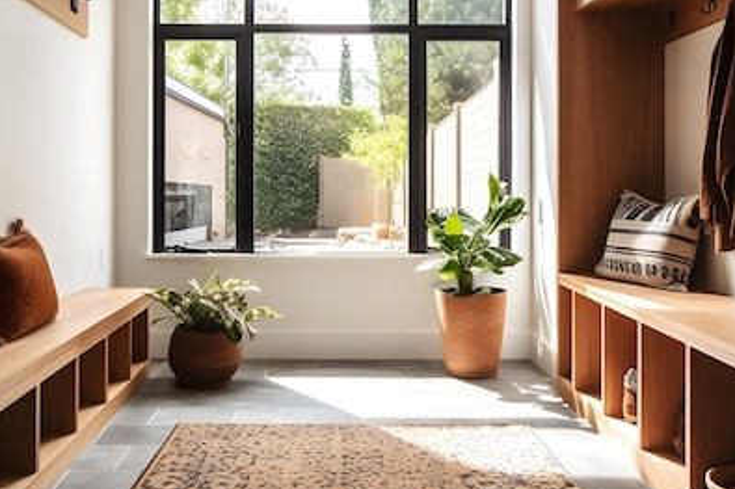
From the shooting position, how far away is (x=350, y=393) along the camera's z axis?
4.10 meters

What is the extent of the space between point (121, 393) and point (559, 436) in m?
1.99

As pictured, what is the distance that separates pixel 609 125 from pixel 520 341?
157 cm

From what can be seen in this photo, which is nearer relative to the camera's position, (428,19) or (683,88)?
(683,88)

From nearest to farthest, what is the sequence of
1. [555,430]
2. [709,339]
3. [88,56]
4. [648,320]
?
1. [709,339]
2. [648,320]
3. [555,430]
4. [88,56]

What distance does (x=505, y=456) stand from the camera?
10.3 feet

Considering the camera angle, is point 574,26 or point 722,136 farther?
point 574,26

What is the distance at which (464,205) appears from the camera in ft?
16.4

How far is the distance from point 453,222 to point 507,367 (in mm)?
976

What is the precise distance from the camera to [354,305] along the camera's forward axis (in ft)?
16.1

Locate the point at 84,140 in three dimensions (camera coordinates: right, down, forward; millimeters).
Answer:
(-1500, -553, 4191)

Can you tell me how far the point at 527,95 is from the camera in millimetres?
4845

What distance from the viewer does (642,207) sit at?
3677 mm

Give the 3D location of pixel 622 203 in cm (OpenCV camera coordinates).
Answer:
(120, -19, 382)

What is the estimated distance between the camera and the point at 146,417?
143 inches

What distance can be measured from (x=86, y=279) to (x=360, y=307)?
160cm

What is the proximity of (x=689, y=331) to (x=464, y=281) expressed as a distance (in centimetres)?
193

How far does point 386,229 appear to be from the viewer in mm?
5059

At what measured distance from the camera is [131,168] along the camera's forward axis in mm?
4793

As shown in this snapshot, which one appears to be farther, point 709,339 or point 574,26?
point 574,26

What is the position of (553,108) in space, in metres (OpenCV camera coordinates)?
(0.99, -0.73, 4.30)

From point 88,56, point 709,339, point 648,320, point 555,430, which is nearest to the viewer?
point 709,339

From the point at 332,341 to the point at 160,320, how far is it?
1045 mm
